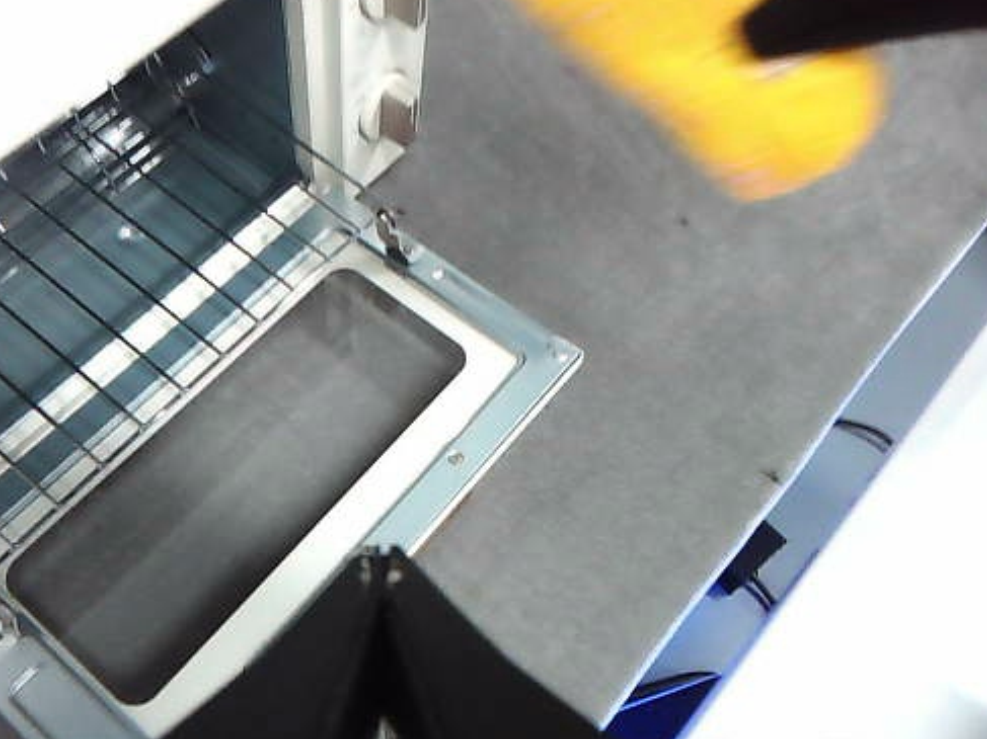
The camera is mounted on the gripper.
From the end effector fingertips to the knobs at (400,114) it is 38.3 cm.
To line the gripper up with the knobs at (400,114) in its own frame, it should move 0.9 cm right and 4.0 cm up.
